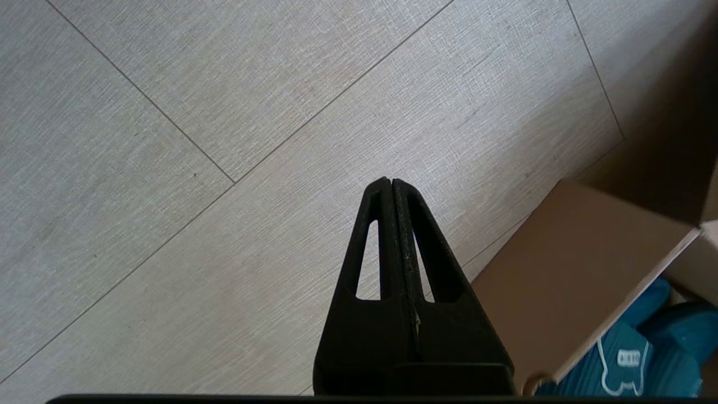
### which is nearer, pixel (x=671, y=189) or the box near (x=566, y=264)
The box near (x=566, y=264)

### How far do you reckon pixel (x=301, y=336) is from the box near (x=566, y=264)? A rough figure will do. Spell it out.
Twenty-six centimetres

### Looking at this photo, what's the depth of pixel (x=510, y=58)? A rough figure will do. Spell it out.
Thirty-one centimetres

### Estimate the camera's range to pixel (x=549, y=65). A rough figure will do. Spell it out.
Thirty-one centimetres

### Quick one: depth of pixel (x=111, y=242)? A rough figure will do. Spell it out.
Thirty centimetres

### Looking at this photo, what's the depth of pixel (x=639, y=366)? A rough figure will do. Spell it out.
Thirty-seven centimetres

